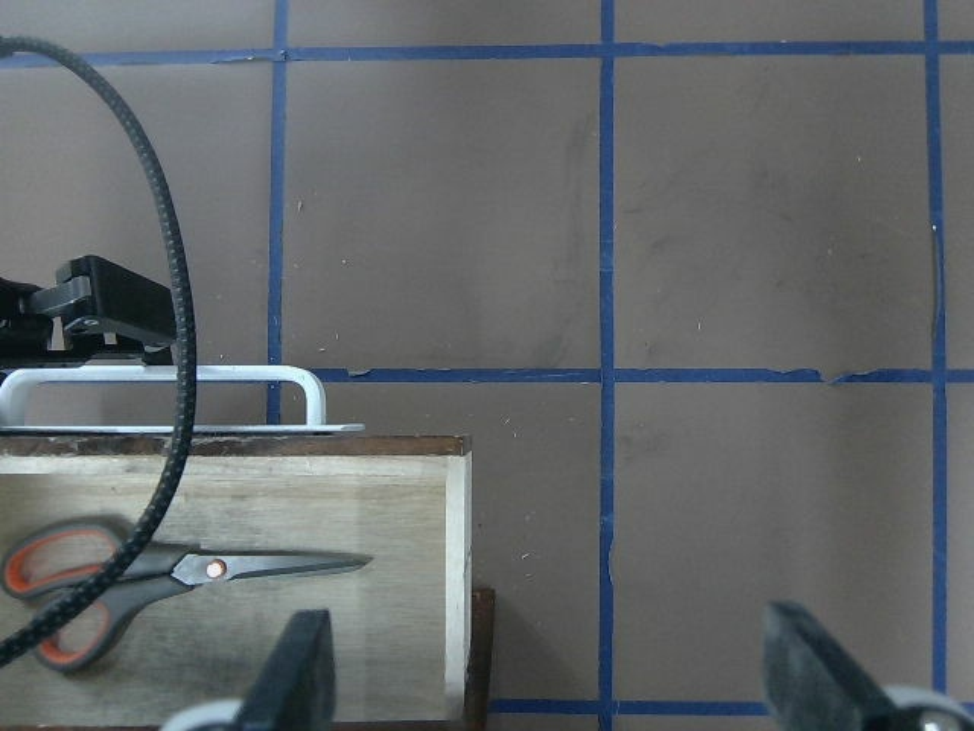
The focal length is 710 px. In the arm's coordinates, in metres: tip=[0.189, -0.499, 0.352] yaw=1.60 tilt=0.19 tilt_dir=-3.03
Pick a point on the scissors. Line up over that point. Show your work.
Scissors: pixel (63, 555)
Spot straight below the gripper: (521, 489)
Gap right in the image ≈ -0.252 m
Gap up in the image ≈ -0.019 m
Image right, in the arm's axes = (cos(yaw), sin(yaw)) = (cos(1.60), sin(1.60)) = (-0.029, 1.000)
Image up, in the arm's axes = (-sin(yaw), cos(yaw)) = (-1.000, -0.029)
Move = gap right × image right + gap up × image up = -0.252 × (-0.029, 1.000) + (-0.019) × (-1.000, -0.029) = (0.026, -0.251) m
Target = tip + move = (0.189, -0.499) + (0.026, -0.251) = (0.215, -0.750) m
Length of the move = √(0.026² + (-0.251)²) = 0.252 m
Lined up before moving (within 0.02 m)? 0.252 ≥ 0.02, so no
